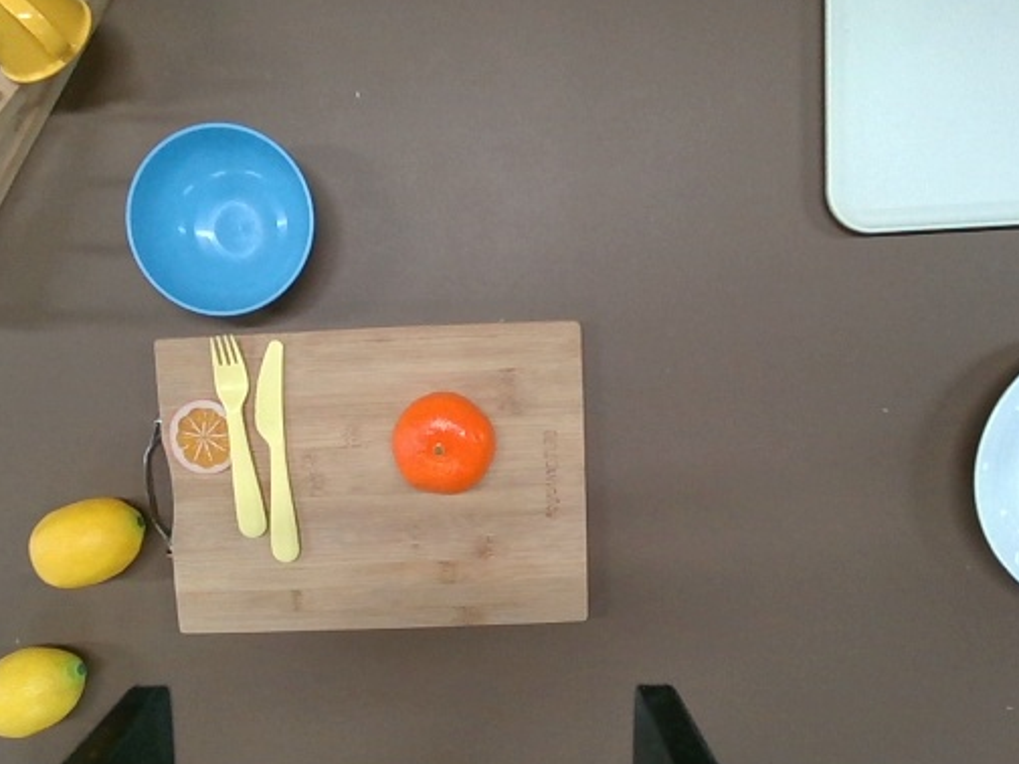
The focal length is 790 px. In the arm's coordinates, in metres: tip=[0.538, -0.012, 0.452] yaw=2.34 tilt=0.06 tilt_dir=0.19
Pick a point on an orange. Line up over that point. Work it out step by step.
Orange: at (441, 443)
Where the gripper would land: (460, 416)
Offset right in the picture ≈ -0.013 m
Offset up in the picture ≈ -0.018 m
Picture right, in the arm's axes = (cos(yaw), sin(yaw)) = (cos(2.34), sin(2.34)) = (-0.696, 0.718)
Picture up, in the arm's axes = (-sin(yaw), cos(yaw)) = (-0.718, -0.696)
Move = offset right × picture right + offset up × picture up = -0.013 × (-0.696, 0.718) + (-0.018) × (-0.718, -0.696) = (0.022, 0.003) m
Target = tip + move = (0.538, -0.012) + (0.022, 0.003) = (0.560, -0.009) m
Length of the move = √(0.022² + 0.003²) = 0.022 m
Lined up before the move (within 0.02 m)? 0.022 ≥ 0.02, so no
